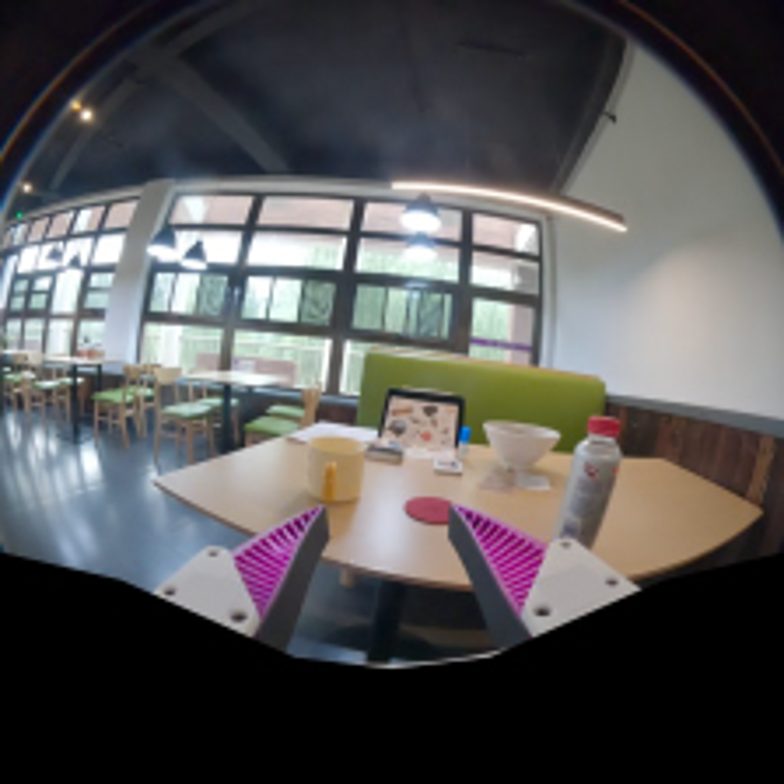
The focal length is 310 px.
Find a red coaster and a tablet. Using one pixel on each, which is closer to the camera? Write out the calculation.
Red coaster: pixel (425, 509), depth ≈ 42.7 cm
Tablet: pixel (428, 421), depth ≈ 89.8 cm
Depths: 42.7 < 89.8
Closer to the camera: red coaster
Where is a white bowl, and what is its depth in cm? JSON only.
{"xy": [519, 446], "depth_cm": 59.8}
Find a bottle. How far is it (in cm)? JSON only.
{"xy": [593, 463], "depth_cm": 24.6}
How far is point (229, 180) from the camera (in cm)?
246.6
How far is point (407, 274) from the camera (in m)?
3.089
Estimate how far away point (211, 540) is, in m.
1.193
